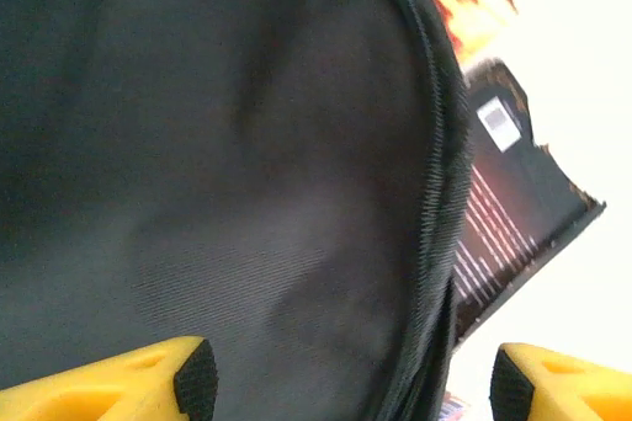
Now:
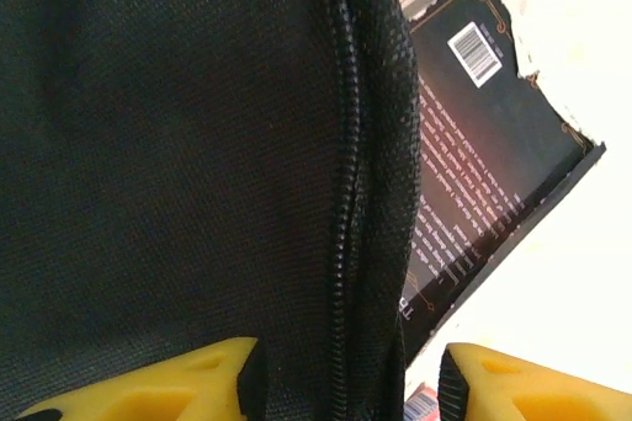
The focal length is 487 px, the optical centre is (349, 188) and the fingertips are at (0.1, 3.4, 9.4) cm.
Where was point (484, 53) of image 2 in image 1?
[507, 125]
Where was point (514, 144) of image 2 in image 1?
[530, 198]
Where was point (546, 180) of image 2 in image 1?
[556, 228]
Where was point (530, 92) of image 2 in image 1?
[543, 158]
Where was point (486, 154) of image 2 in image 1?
[506, 204]
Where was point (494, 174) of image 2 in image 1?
[514, 220]
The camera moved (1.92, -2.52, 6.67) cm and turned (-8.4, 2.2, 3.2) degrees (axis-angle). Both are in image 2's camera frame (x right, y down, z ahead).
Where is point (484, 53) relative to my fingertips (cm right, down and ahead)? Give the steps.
Match in image 1: (507, 125)
Lens distortion: small
Corrected for the turn = (507, 125) rotated by (8.4, -2.2, -3.2) degrees = (485, 43)
Disparity in y = 43 - 53 = -10 px
Pixels from centre = 43 - 188 = -145 px
Depth = (focal length * move down - pixels from centre * move ahead) / disparity = (487 * (-2.52) - (-145) * 6.67) / (-10) = (-1227.24 - (-967.15)) / (-10) = -260.09 / (-10) = 26.0 cm
Right of the camera ≈ 7.3 cm
Down from the camera ≈ -7.3 cm
Offset = (right, down, depth) - fingertips = (7.3, -7.3, 26.0) - (0.1, 3.4, 9.4) = (7.2, -10.7, 16.6) cm
Between the fingers? no
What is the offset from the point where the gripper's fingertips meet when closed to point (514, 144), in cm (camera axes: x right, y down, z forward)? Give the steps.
Match in image 1: (530, 198)
Lens distortion: small
Corrected for the turn = (530, 198) rotated by (8.4, -2.2, -3.2) degrees = (509, 117)
Disparity in y = 117 - 144 = -27 px
Pixels from centre = 117 - 188 = -71 px
Depth = (focal length * move down - pixels from centre * move ahead) / disparity = (487 * (-2.52) - (-71) * 6.67) / (-27) = (-1227.24 - (-473.57)) / (-27) = -753.67 / (-27) = 27.9 cm
Right of the camera = (x - centre x) * depth / focal length = (514 - 349) * 27.9 / 487 = 9.5 cm
Down from the camera = (y - centre y) * depth / focal length = (144 - 188) * 27.9 / 487 = -2.5 cm
Offset = (right, down, depth) - fingertips = (9.5, -2.5, 27.9) - (0.1, 3.4, 9.4) = (9.4, -5.9, 18.5) cm
Between the fingers? no
